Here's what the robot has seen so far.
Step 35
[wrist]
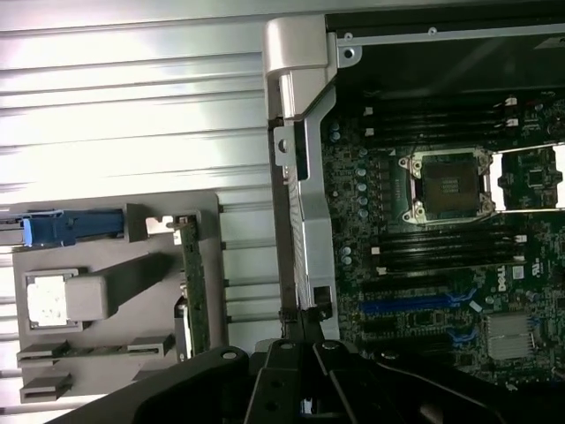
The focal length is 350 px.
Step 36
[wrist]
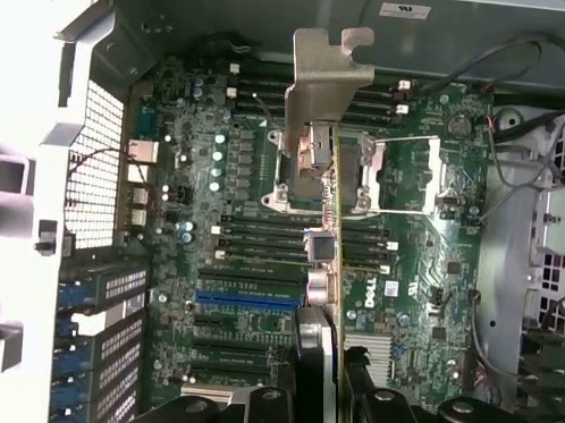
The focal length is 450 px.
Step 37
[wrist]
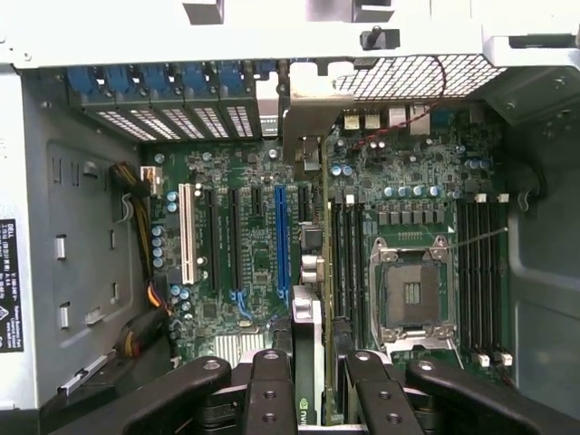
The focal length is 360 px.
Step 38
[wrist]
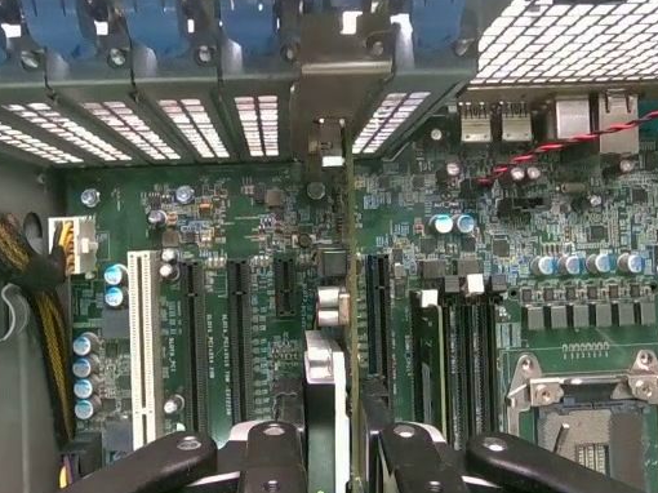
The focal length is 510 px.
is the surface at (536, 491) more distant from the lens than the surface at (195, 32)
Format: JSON {"result": false}
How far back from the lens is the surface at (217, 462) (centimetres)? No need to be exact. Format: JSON {"result_cm": 10}
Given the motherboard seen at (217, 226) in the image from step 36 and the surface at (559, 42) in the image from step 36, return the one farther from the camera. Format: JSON {"result": "motherboard seen at (217, 226) in the image from step 36"}
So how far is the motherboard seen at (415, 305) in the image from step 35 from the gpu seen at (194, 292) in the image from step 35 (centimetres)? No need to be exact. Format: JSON {"result_cm": 22}
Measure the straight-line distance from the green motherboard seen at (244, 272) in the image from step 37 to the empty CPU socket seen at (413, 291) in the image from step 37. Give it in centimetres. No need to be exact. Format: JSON {"result_cm": 15}
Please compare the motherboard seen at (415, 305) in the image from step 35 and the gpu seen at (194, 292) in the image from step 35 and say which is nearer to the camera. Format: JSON {"result": "gpu"}
